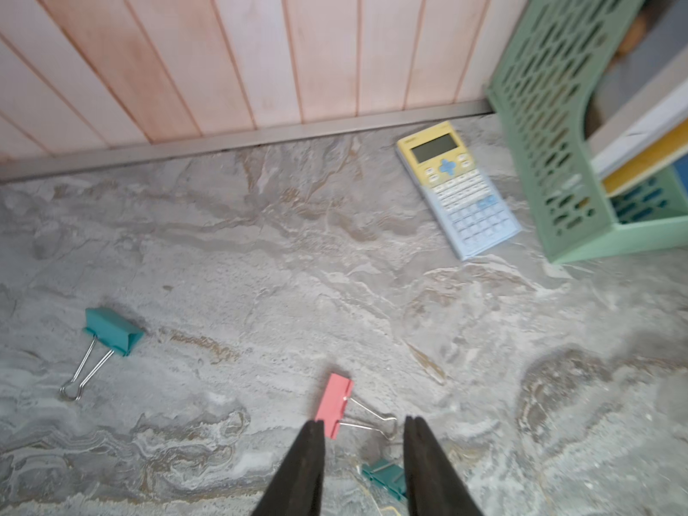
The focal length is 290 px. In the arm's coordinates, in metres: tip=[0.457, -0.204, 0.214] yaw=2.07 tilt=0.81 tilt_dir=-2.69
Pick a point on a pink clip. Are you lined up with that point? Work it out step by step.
Pink clip: pixel (334, 403)
Spot straight below the gripper: (353, 391)
Gap right in the image ≈ -0.017 m
Gap up in the image ≈ -0.009 m
Image right, in the arm's axes = (cos(yaw), sin(yaw)) = (cos(2.07), sin(2.07)) = (-0.479, 0.878)
Image up, in the arm's axes = (-sin(yaw), cos(yaw)) = (-0.878, -0.479)
Move = gap right × image right + gap up × image up = -0.017 × (-0.479, 0.878) + (-0.009) × (-0.878, -0.479) = (0.016, -0.011) m
Target = tip + move = (0.457, -0.204) + (0.016, -0.011) = (0.473, -0.215) m
Distance to move = √(0.016² + (-0.011)²) = 0.019 m
Lined up (within 0.02 m)? 0.019 < 0.02, so yes
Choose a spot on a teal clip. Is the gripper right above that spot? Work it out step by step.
Teal clip: pixel (385, 477)
Spot straight below the gripper: (353, 391)
Gap right in the image ≈ 0.028 m
Gap up in the image ≈ -0.062 m
Image right, in the arm's axes = (cos(yaw), sin(yaw)) = (cos(2.07), sin(2.07)) = (-0.479, 0.878)
Image up, in the arm's axes = (-sin(yaw), cos(yaw)) = (-0.878, -0.479)
Move = gap right × image right + gap up × image up = 0.028 × (-0.479, 0.878) + (-0.062) × (-0.878, -0.479) = (0.041, 0.054) m
Target = tip + move = (0.457, -0.204) + (0.041, 0.054) = (0.498, -0.150) m
Distance to move = √(0.041² + 0.054²) = 0.068 m
Lined up (within 0.02 m)? 0.068 ≥ 0.02, so no
